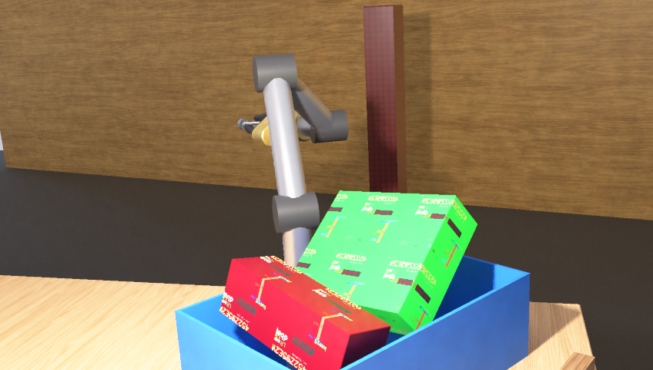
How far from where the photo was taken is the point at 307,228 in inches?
42.66

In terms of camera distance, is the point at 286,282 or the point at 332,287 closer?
the point at 286,282

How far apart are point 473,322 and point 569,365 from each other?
0.14 m

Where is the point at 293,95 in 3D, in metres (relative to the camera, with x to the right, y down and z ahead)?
(-0.056, -0.151, 1.177)

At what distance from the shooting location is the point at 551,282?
271.0 centimetres

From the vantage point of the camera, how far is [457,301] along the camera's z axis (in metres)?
1.01

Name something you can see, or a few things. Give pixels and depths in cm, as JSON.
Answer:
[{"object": "box", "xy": [390, 253], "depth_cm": 85.8}]

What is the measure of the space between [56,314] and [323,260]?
511mm

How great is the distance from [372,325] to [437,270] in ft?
0.43

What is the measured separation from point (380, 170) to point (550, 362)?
4.735ft

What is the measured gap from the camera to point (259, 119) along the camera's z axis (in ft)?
4.98

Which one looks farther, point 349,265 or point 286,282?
point 349,265

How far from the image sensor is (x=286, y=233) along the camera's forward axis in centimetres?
108.3

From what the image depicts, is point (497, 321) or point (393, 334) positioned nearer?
point (497, 321)

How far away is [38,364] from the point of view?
38.84 inches

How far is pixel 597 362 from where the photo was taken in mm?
2104

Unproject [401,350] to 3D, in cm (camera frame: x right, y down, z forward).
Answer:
(8.1, 17.9, 74.8)

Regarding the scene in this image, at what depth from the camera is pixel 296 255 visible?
1086 mm
